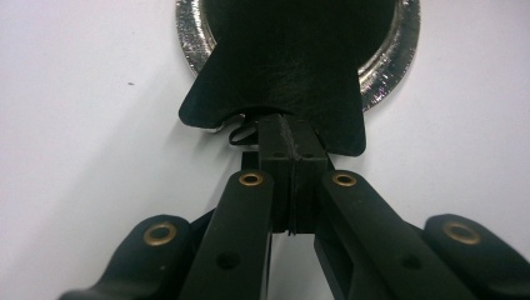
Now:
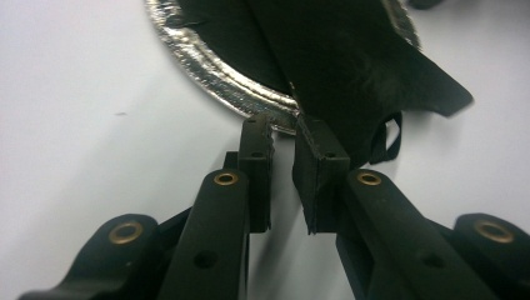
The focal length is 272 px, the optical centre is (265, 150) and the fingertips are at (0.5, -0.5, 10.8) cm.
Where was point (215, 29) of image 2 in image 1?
[222, 16]
